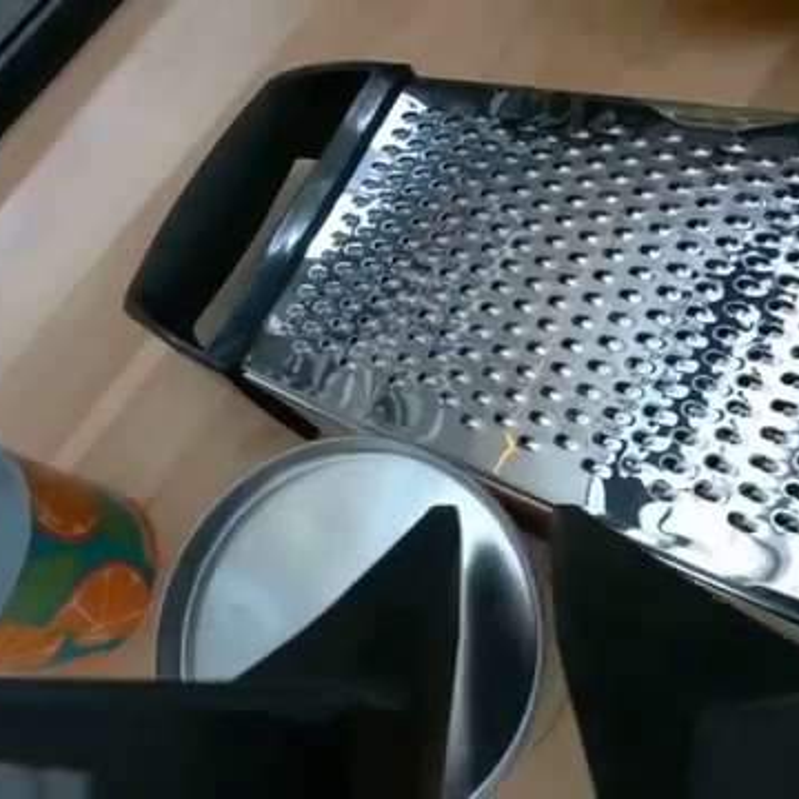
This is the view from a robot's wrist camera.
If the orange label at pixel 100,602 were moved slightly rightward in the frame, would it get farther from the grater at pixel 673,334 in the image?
no
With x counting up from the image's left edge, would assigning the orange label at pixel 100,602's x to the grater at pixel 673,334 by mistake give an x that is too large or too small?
too small
